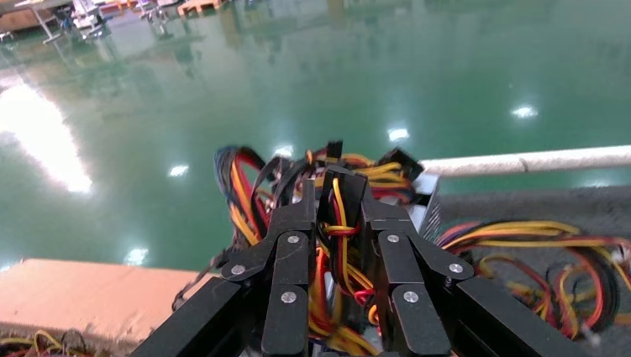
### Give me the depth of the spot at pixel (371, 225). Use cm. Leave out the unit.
12.1

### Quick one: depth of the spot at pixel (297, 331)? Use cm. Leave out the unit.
7.8

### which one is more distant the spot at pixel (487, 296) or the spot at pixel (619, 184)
spot at pixel (619, 184)

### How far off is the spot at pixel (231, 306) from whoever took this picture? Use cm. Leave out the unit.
8.9

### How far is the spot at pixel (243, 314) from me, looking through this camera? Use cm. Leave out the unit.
9.5

